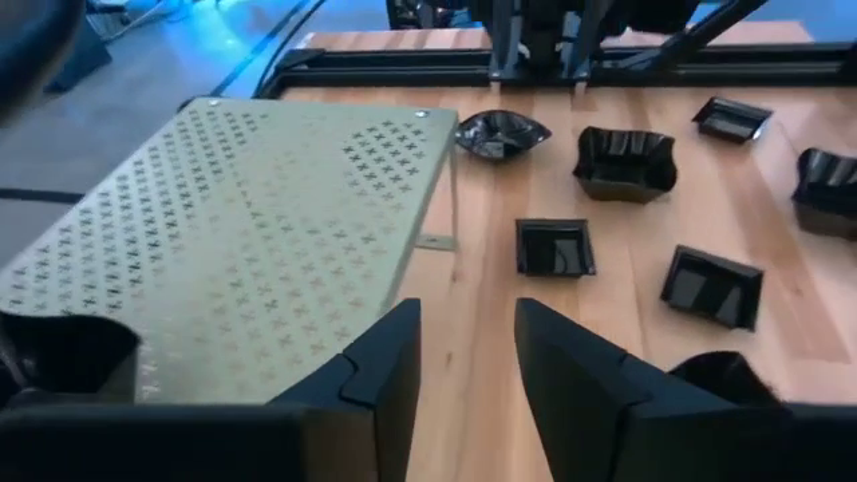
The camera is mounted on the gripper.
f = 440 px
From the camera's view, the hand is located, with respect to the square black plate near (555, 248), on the left.
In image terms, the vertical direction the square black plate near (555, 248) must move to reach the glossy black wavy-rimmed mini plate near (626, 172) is up.
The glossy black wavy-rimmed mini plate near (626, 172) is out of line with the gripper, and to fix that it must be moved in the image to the left.
